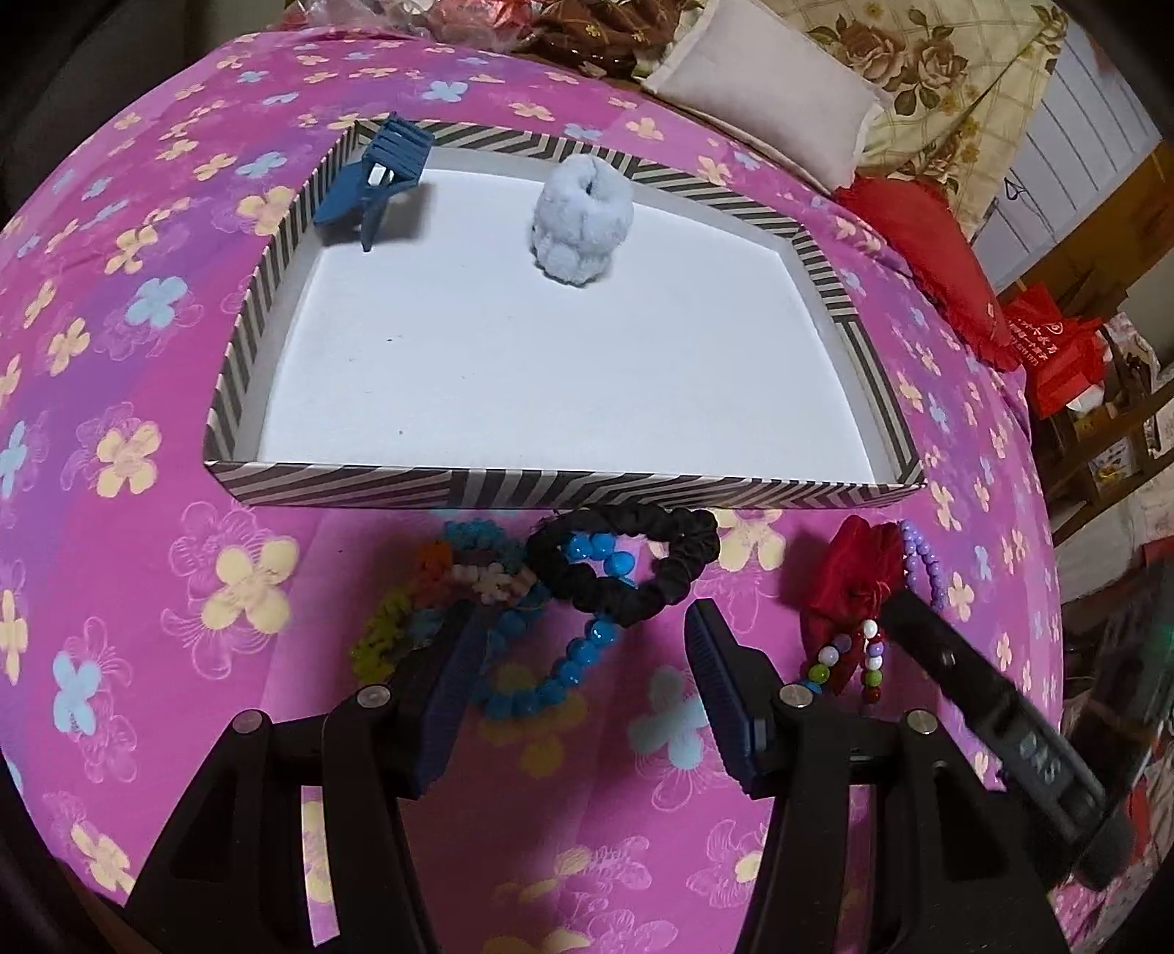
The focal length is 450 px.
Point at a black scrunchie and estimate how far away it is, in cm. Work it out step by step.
Position in the image: (690, 531)
Endpoints: (622, 504), (622, 626)
Apparent span = 626 - 504 = 122 px
Actual span: about 4.2 cm
Distance = focal length * actual span / apparent span = 450 * 4.2 / 122 = 15.5 cm
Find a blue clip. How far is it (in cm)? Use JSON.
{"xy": [389, 166], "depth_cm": 14.0}
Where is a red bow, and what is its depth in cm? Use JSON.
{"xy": [862, 571], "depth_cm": 17.5}
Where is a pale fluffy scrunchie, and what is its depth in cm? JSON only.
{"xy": [585, 203], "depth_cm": 17.0}
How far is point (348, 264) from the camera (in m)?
0.17
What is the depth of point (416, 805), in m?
0.11
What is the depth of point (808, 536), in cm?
20.6
